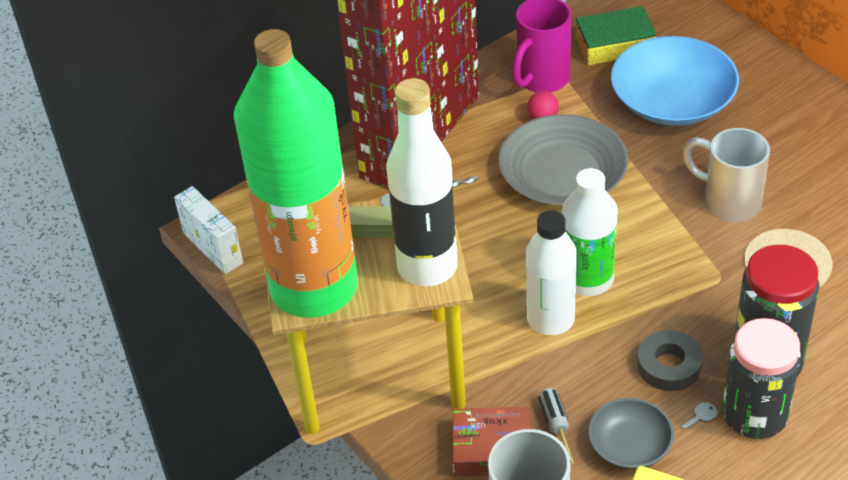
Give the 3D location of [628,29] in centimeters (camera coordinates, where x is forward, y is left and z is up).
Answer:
(197.2, -26.5, 27.3)

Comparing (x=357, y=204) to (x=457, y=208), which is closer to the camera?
(x=357, y=204)

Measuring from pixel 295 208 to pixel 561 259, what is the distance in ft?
1.17

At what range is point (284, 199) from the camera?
1.35m

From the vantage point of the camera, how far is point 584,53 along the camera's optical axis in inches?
78.07

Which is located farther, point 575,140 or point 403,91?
point 575,140

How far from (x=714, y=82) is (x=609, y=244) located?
0.37 meters

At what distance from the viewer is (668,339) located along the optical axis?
1644 millimetres

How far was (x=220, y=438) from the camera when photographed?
8.495 feet

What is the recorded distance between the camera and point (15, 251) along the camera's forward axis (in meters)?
3.09

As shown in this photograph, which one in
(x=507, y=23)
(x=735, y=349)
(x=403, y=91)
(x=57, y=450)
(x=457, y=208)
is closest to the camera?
(x=403, y=91)

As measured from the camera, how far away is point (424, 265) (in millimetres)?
1470

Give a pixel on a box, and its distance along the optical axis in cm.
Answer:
(482, 435), 156.4 cm

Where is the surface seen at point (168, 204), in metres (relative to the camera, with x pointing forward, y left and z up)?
(2.180, 0.366, 0.051)

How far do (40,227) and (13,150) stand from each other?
0.25 metres

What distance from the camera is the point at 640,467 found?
1.51 m

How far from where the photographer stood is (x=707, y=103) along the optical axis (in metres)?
1.91

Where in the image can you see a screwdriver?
(555, 414)

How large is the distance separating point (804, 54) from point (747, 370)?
62.2 cm
